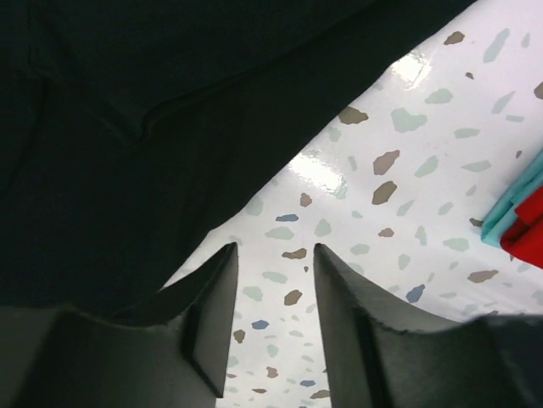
> How much distance separates the camera from point (330, 178)? A rough figure will do. Tell me briefly.
Estimated at 0.23 m.
> what depth is the teal t-shirt seen at (509, 209) at
A rough figure will do. Tell me briefly.
Approximately 0.22 m.
> What's the 3D distance the teal t-shirt seen at (509, 209) to point (492, 78)? A rough figure will do. Tell me briefly.
Straight line: 0.09 m.
> Between point (157, 239) and point (492, 78), which is at greater depth? Tell me briefly.
Point (157, 239) is deeper.
> What's the distance to point (416, 291) from the camera position? A rough figure will do. Tell me briefly.
0.28 m or so.
